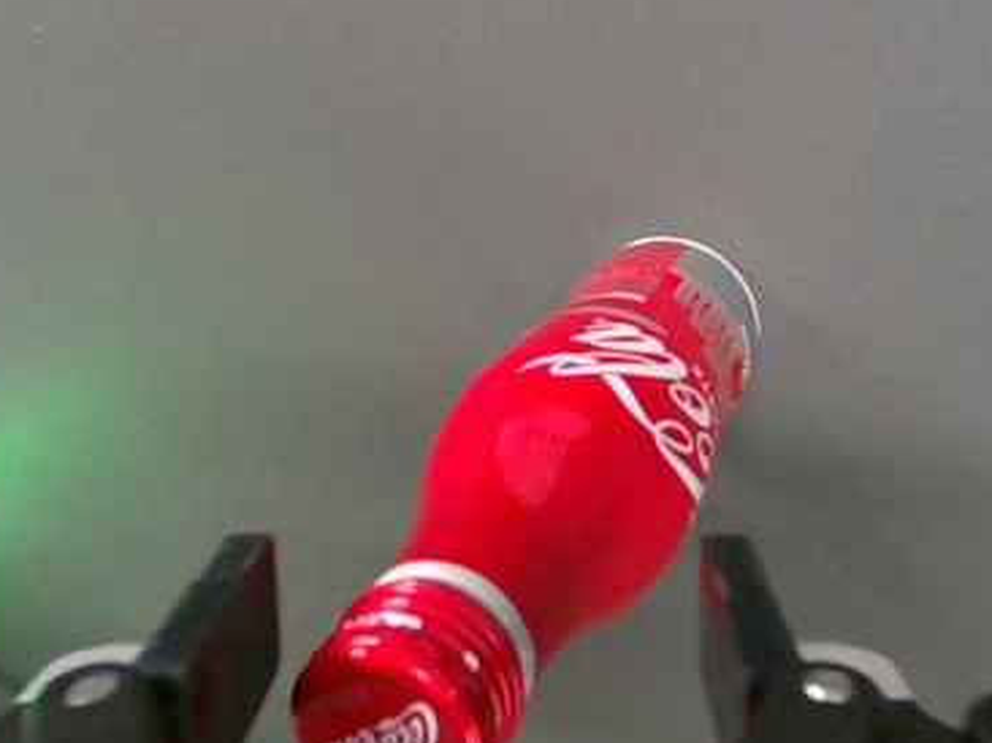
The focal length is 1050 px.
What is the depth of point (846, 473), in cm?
29.1
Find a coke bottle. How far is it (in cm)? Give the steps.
Pixel: (570, 516)
Edge pixels: (427, 461), (635, 600)
Span in pixels = sqrt((635 - 427)^2 + (600 - 461)^2) = 250 px
Physical span ≈ 4.1 cm
Depth = focal length * physical span / span in pixels = 1050 * 4.1 / 250 = 17.2 cm
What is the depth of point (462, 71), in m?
0.303
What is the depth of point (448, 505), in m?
0.162
